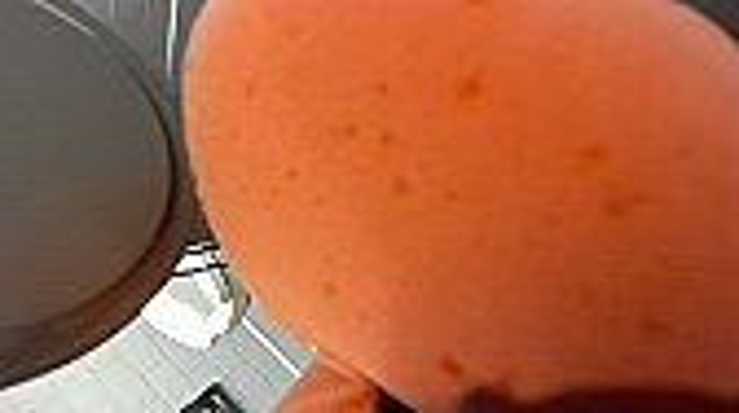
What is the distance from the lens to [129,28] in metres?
0.79

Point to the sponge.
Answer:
[472, 186]
